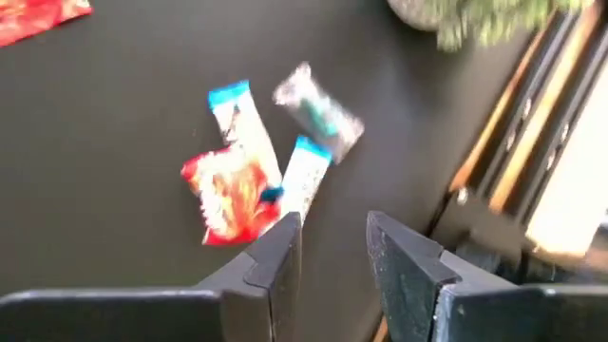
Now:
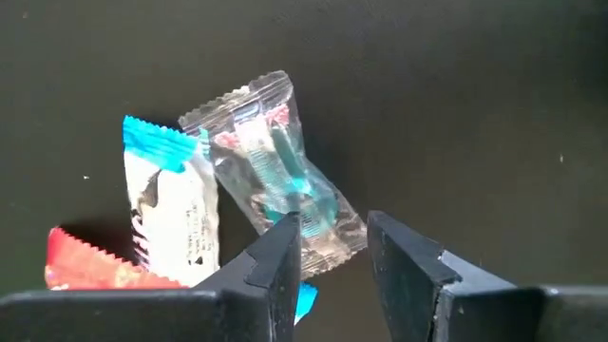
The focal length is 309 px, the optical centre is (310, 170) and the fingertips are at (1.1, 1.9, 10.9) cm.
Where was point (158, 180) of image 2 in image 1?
[238, 105]
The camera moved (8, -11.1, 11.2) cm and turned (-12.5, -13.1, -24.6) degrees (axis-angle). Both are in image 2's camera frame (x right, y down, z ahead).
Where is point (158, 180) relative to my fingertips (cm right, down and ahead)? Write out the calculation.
Match in image 1: (238, 105)
Lens distortion: small
Corrected for the turn = (238, 105) rotated by (12.5, 13.1, 24.6) degrees = (356, 22)
Shift in x = 356 - 158 = 198 px
Pixels from centre = 356 - 310 = 46 px
Depth = (focal length · move right - pixels from centre · move ahead) / shift = (309 · 8 - 46 · 11.2) / 198 = (2472 - 515.2) / 198 = 1956.8 / 198 = 9.9 cm
Right of the camera = (x - centre x) · depth / focal length = (158 - 310) · 9.9 / 309 = -4.9 cm
Down from the camera = (y - centre y) · depth / focal length = (180 - 170) · 9.9 / 309 = 0.3 cm
From the fingertips = (right, down, depth) - fingertips = (-4.9, 0.3, 9.9) - (1.1, 1.9, 10.9) = (-6.0, -1.6, -1.0) cm
Would the fingertips close on that exact spot? no
